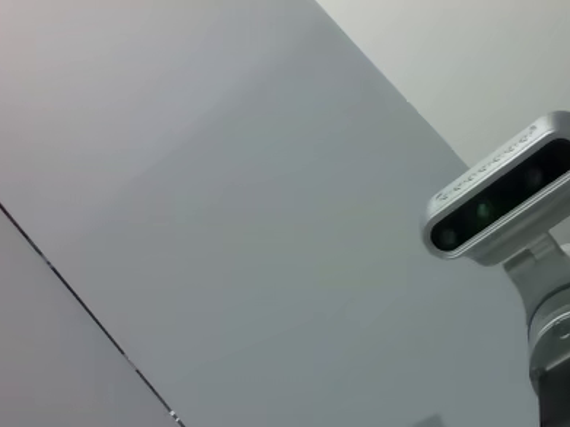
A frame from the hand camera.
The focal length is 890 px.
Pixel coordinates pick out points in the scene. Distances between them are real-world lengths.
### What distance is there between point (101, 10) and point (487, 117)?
81.6 cm

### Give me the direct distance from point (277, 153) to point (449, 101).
71.5 cm

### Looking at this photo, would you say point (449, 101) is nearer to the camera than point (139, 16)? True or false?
False

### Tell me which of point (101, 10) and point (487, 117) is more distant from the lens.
Point (487, 117)

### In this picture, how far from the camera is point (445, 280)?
91.1 cm

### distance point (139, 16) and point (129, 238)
23.3 cm

